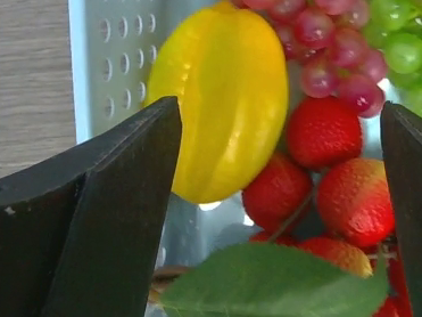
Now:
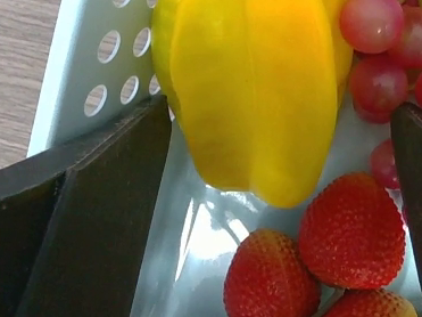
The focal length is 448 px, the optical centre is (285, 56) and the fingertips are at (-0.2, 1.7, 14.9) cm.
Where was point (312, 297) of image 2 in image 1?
[306, 180]
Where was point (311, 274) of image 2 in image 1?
[301, 166]
